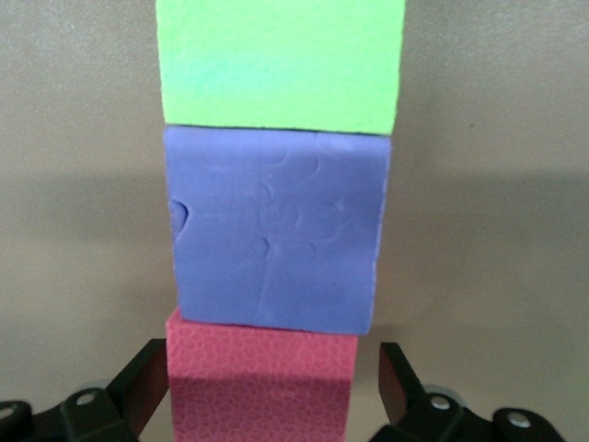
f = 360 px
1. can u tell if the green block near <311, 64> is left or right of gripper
right
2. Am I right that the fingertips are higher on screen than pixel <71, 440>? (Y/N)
Y
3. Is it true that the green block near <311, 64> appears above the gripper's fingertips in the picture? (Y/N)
Y
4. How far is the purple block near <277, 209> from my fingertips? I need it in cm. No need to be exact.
9 cm
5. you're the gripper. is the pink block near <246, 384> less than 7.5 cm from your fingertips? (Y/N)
Y
